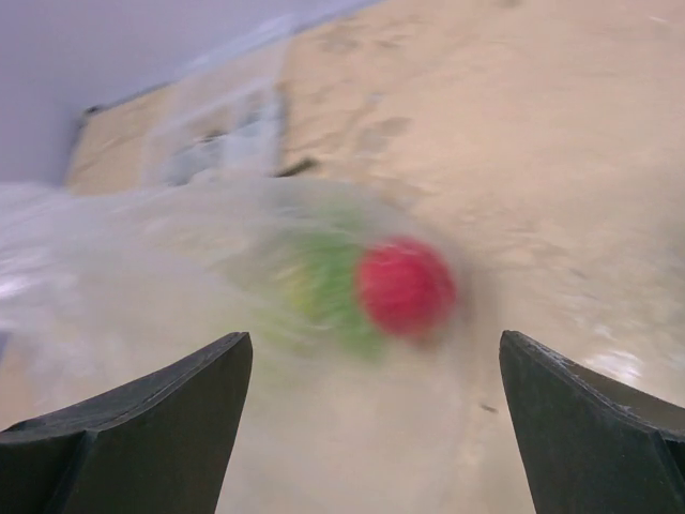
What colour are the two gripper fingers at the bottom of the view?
The gripper fingers are dark grey, almost black.
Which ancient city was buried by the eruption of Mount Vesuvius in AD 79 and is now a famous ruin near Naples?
Pompeii
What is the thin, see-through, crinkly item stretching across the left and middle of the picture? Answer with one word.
Bag
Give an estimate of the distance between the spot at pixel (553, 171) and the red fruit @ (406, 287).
About 15.7 cm, straight-line.
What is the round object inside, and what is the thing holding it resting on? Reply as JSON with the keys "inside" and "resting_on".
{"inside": "clear plastic bag", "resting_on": "light brown surface"}
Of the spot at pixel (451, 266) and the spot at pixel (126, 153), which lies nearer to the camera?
the spot at pixel (451, 266)
